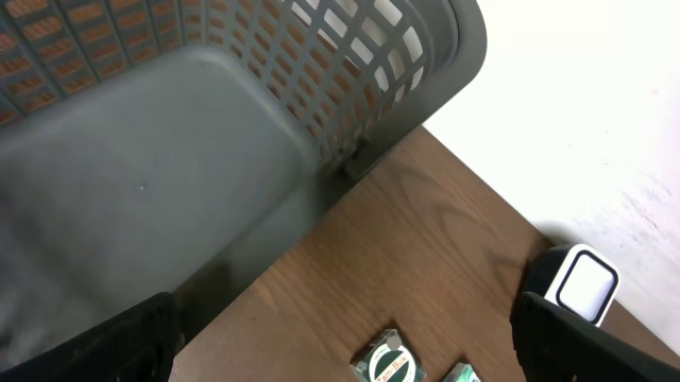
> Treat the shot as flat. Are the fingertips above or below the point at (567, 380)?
above
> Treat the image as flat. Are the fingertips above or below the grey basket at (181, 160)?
below
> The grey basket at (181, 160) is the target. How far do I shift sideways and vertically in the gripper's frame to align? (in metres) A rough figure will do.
0.17 m left, 0.06 m down
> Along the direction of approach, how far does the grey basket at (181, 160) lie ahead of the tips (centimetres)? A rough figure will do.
27 cm
